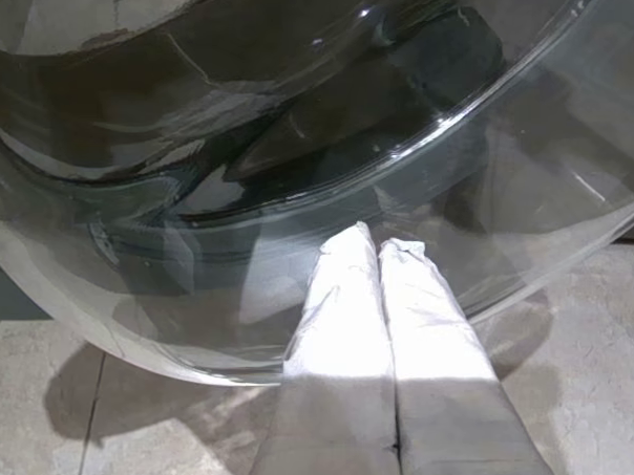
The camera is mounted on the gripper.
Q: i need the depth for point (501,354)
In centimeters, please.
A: 74.9 centimeters
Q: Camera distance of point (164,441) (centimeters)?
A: 69.4 centimeters
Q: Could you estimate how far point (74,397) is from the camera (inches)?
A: 28.3 inches
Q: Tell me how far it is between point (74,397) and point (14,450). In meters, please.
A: 0.077 meters
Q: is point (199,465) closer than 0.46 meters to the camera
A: nope
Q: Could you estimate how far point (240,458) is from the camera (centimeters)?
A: 68.9 centimeters
